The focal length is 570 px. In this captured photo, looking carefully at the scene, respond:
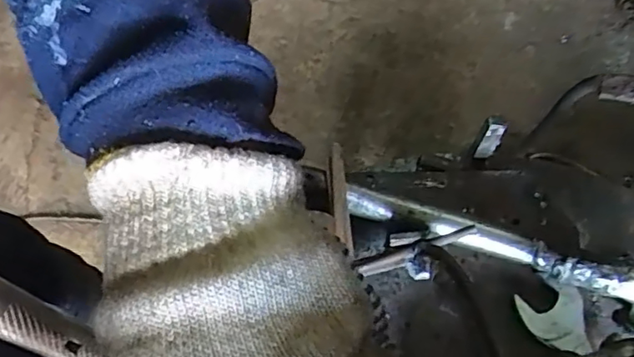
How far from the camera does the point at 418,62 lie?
1.349 metres

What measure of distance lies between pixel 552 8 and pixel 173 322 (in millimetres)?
1538

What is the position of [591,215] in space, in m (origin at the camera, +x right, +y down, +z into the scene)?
(0.184, 0.025, 0.384)

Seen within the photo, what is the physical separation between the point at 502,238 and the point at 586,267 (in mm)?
48

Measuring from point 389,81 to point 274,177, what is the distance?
121.3cm

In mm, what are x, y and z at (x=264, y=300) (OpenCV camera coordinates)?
(-16, 36, 168)

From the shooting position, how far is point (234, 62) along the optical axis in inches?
7.57

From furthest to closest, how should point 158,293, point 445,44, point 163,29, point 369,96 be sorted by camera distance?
point 445,44 > point 369,96 > point 163,29 > point 158,293

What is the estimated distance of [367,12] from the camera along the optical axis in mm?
1446

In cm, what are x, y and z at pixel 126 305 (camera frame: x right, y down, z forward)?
(-5.6, 3.7, 16.7)

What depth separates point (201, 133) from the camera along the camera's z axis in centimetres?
18.1

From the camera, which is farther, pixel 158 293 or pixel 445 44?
pixel 445 44

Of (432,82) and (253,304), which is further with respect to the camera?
(432,82)

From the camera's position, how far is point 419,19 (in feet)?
4.795

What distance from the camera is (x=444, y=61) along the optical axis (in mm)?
1366

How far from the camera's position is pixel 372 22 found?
1.448 metres

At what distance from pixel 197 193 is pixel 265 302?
0.130 ft

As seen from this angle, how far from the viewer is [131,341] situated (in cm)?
16.6

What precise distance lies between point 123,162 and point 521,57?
138.7 cm

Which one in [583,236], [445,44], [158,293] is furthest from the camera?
[445,44]

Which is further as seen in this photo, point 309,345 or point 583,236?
point 583,236

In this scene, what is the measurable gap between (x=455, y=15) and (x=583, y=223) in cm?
118.2

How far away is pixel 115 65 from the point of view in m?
0.178
